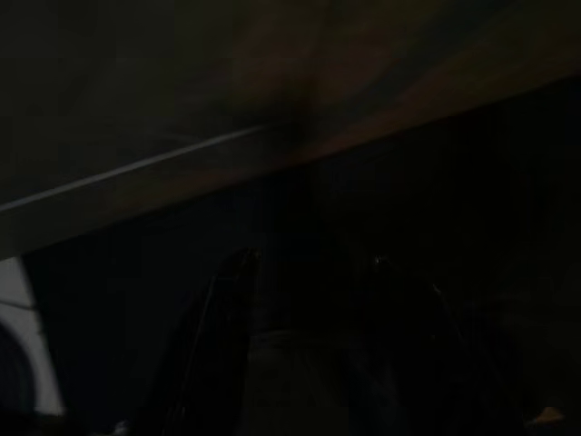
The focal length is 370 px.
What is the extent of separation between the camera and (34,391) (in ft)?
1.98

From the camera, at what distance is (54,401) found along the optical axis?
0.61 meters

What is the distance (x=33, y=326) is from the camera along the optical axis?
61.4 centimetres

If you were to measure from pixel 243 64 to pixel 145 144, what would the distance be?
0.11 metres

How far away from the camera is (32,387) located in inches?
23.77

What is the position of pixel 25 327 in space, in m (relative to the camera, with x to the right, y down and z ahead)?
(-0.448, 0.190, 0.612)

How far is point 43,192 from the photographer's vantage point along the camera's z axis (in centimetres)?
30.4

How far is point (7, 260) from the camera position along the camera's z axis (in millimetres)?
612

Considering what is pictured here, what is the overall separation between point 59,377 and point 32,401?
0.05 m

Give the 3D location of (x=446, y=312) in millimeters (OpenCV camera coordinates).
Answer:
(33, 21, 80)

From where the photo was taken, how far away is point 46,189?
11.77 inches

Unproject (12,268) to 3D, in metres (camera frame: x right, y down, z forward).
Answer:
(-0.472, 0.092, 0.614)

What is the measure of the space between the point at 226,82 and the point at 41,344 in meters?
0.63

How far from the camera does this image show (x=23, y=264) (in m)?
0.61

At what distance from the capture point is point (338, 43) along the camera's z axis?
0.21m
